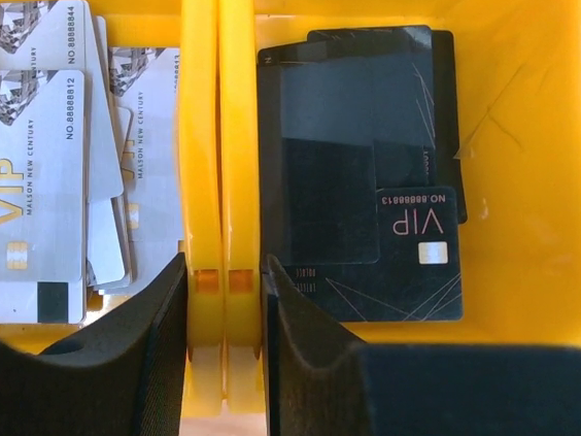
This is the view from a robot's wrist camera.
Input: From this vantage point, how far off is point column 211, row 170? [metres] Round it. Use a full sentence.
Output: Point column 211, row 170 lies at roughly 0.12 m from the camera.
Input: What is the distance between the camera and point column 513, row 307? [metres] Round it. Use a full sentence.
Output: The camera sees point column 513, row 307 at a depth of 0.18 m.
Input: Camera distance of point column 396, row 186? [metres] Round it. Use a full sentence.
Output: By my estimate, point column 396, row 186 is 0.19 m from the camera.
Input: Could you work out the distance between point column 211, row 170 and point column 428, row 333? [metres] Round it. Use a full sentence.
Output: The vector from point column 211, row 170 to point column 428, row 333 has a length of 0.12 m.
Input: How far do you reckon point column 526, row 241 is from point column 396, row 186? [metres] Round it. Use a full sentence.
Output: The segment joining point column 526, row 241 and point column 396, row 186 has a length of 0.05 m.
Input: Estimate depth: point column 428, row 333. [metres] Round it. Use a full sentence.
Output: From the viewpoint of this photo, point column 428, row 333 is 0.19 m away.
